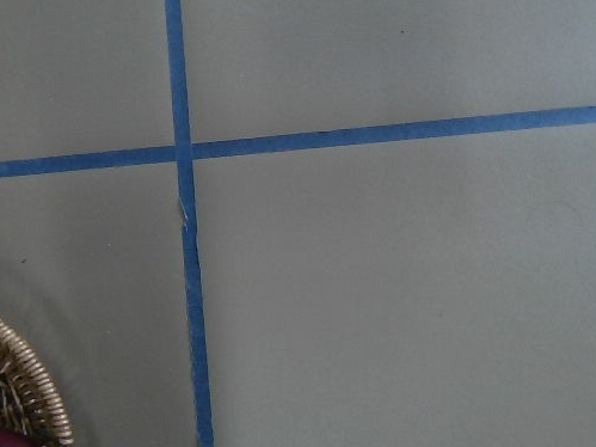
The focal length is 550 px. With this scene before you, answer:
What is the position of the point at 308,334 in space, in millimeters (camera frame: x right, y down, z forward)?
(7, 69, 343)

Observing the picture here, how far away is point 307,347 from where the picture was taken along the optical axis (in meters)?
0.343

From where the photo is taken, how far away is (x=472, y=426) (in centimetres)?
34.0

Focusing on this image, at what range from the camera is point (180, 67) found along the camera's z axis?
347 millimetres

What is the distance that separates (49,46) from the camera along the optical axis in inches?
13.72

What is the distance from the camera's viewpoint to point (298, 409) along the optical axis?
0.342 meters

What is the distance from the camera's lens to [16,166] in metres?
0.347

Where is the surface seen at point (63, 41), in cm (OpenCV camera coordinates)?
(-14.9, -11.6, 34.8)

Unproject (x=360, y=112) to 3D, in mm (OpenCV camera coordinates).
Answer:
(38, -68, 344)

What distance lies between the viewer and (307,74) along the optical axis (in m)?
0.345

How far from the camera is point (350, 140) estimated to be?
34.4cm

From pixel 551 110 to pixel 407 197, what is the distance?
99mm

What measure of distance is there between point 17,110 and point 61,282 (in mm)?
114

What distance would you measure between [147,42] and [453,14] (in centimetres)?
18.9

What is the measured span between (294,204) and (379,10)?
0.425 feet

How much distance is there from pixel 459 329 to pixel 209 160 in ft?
0.609

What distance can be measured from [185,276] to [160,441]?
0.348ft

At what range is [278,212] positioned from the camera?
0.344 meters
